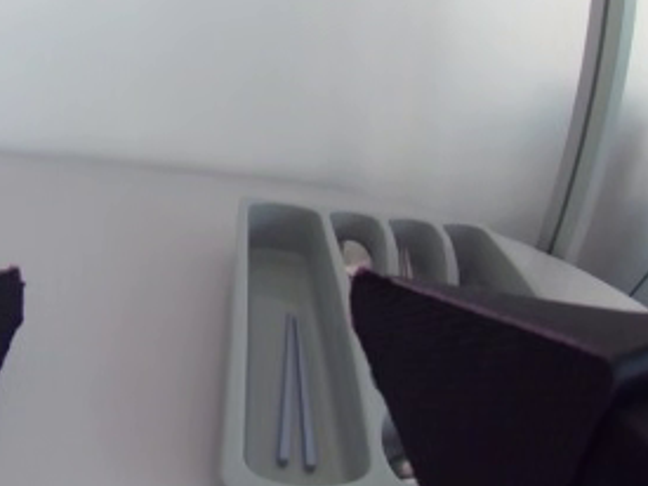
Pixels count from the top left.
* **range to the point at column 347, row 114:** 32.3 inches
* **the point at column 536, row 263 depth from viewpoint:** 27.0 inches
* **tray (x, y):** column 262, row 258
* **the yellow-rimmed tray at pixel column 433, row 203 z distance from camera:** not in frame
